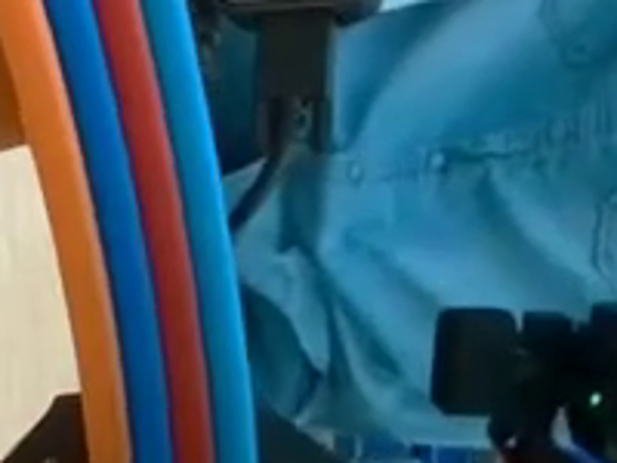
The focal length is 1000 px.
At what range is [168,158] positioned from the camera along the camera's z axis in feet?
0.22

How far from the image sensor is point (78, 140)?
64 mm

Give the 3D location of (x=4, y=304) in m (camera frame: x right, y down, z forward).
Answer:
(-0.065, 0.015, 0.206)

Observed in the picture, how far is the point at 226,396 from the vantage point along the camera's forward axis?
70 millimetres

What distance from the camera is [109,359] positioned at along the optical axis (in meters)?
0.07

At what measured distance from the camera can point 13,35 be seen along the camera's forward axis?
6.2 cm

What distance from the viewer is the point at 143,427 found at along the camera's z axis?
0.07 metres

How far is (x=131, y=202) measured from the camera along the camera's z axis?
66 mm

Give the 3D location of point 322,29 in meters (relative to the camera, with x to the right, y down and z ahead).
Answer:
(0.002, -0.056, 0.290)

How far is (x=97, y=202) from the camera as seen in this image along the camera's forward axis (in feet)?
0.21

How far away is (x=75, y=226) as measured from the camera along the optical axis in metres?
0.07
